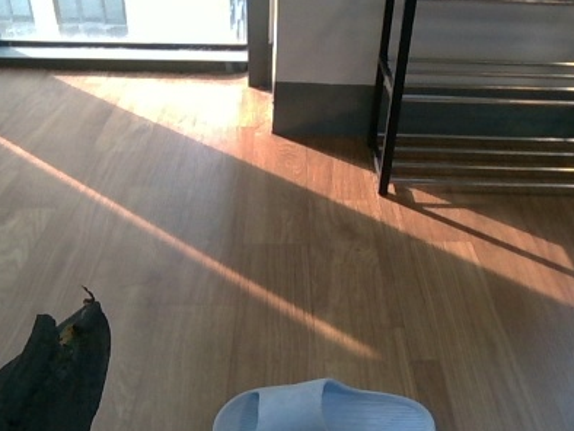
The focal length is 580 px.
Find the depth of the point at (48, 104). Answer: 1.37 meters
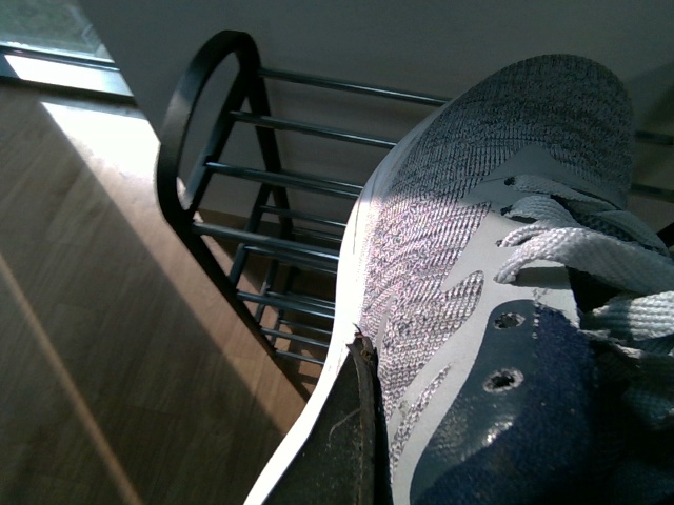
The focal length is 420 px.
Find the depth of the point at (217, 63). Answer: 0.28 meters
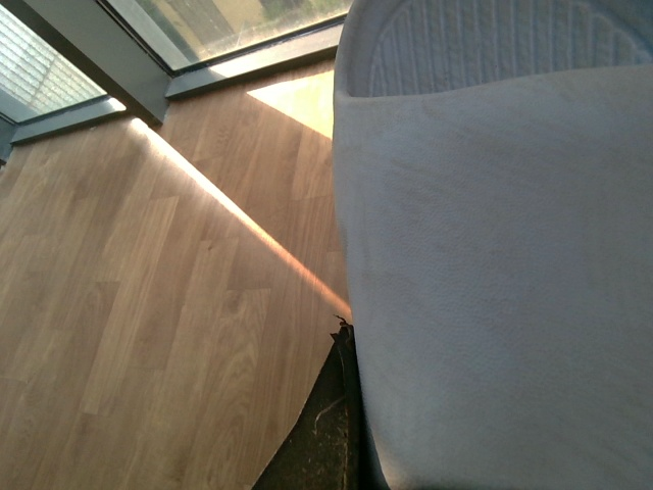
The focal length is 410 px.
Find the depth of the point at (296, 137). Answer: 0.93 meters
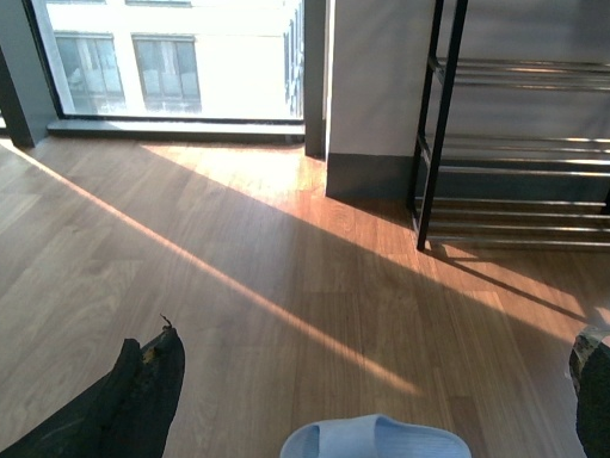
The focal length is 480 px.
Find the depth of the point at (487, 359). Answer: 0.73 meters
